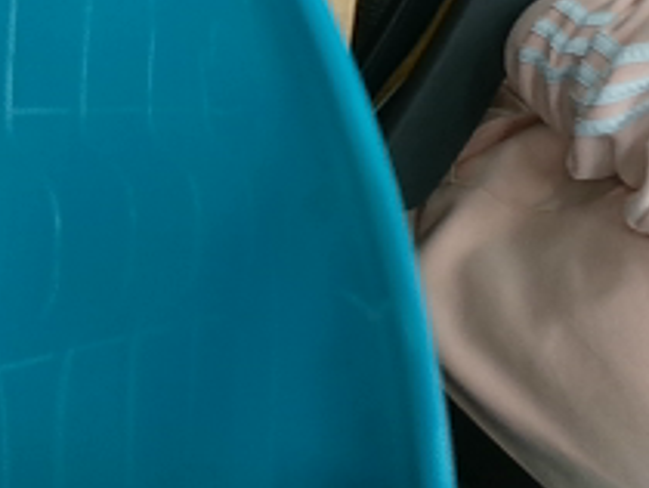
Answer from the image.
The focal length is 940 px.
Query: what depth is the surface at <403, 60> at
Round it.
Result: 85 cm
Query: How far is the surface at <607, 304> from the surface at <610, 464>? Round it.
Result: 10 cm
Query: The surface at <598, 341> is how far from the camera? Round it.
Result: 58 cm
